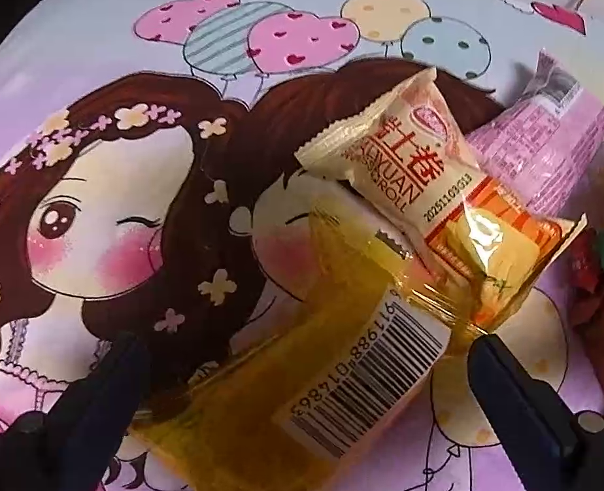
distance camera the barcode @ 370,374
I need it in cm.
=> 9.6
The cartoon tablecloth @ 46,182 is how far from the camera? I need it in cm.
=> 16.5
What distance is the spot at 15,355 from the camera at? I need it in cm.
=> 13.4
Looking at this photo, what's the depth of the spot at 508,174? I need it in cm.
=> 14.6
